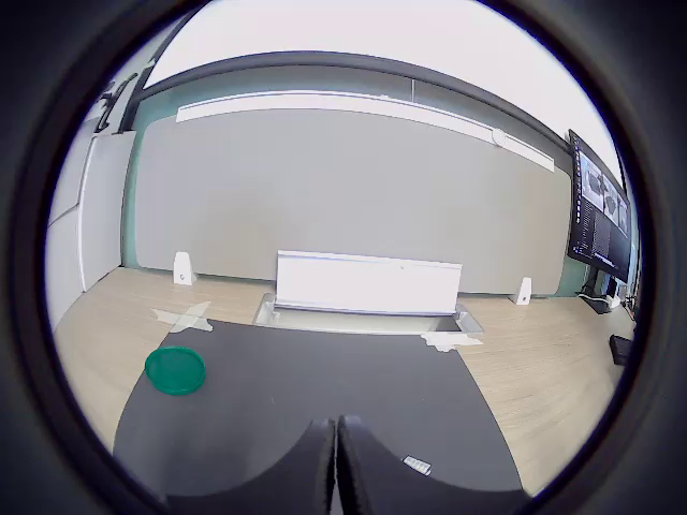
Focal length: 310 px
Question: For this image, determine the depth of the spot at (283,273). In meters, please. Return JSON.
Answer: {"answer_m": 0.480}

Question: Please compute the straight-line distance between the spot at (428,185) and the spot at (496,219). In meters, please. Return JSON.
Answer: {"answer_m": 0.146}

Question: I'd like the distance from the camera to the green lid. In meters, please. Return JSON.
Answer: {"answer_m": 0.263}

